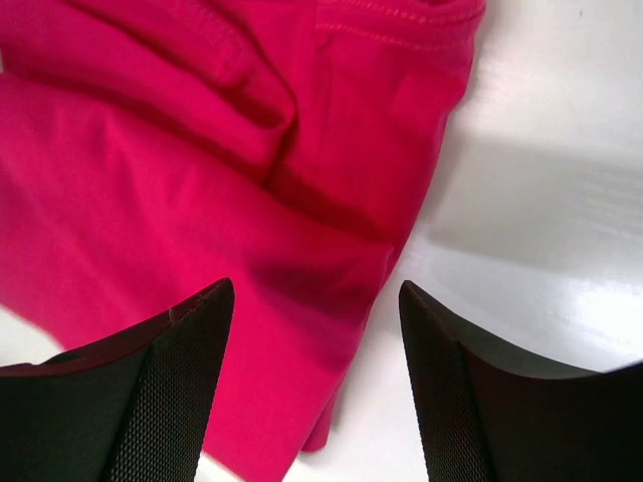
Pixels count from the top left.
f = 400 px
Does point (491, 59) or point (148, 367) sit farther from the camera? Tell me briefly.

The farther one is point (491, 59).

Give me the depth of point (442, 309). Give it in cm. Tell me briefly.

11 centimetres.

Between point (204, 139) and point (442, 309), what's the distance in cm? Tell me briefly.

My estimate is 12 centimetres.

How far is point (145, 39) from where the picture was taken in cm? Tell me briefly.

Estimated at 16 centimetres.

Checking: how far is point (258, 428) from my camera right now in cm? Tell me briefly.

The camera is 21 centimetres from point (258, 428).

